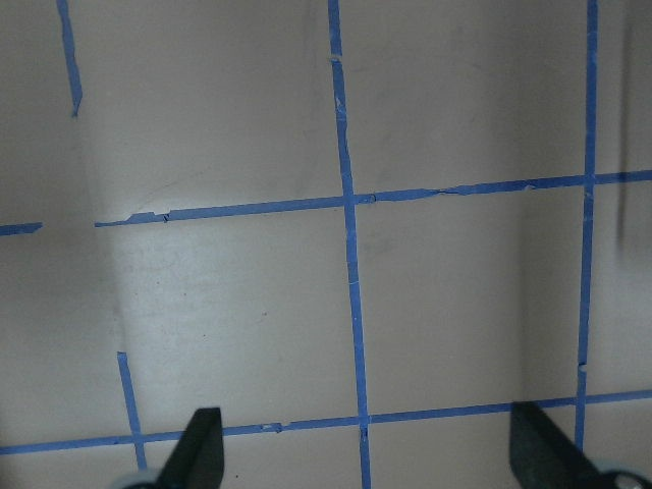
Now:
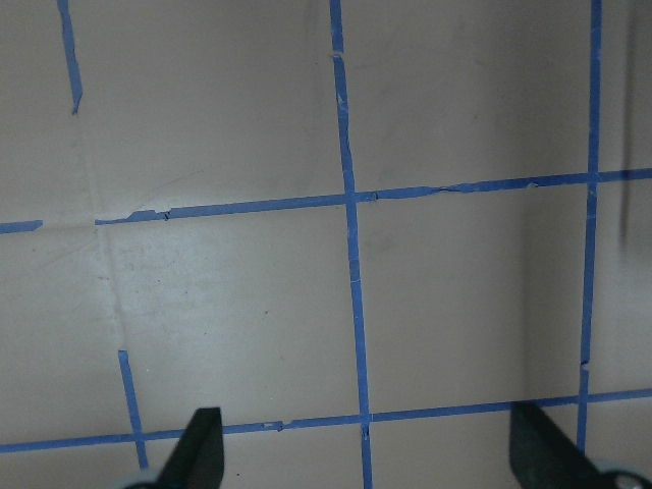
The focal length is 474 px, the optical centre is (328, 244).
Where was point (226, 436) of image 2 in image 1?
[226, 437]
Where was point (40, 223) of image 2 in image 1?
[40, 225]
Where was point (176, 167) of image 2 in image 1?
[175, 169]
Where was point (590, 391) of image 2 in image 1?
[588, 392]
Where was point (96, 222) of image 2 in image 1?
[95, 224]
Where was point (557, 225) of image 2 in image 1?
[554, 227]
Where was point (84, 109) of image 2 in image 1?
[83, 112]
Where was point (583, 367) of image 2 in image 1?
[580, 368]
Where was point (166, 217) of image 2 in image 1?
[165, 219]
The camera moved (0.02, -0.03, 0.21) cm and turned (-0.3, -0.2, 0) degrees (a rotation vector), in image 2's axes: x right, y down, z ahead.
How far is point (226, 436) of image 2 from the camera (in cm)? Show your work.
In image 1: (226, 437)
Lens distortion: small
Without the rotation = (226, 437) rotated by (0.3, 0.2, 0) degrees = (228, 434)
Disparity in x = 228 − 226 = 2 px, too small to triangulate
Depth by eye ≈ 51.7 cm
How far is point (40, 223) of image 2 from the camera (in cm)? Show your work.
In image 1: (40, 225)
Lens distortion: small
Without the rotation = (40, 225) rotated by (0.3, 0.2, 0) degrees = (42, 223)
Disparity in x = 42 − 40 = 2 px, too small to triangulate
Depth by eye ≈ 46.4 cm
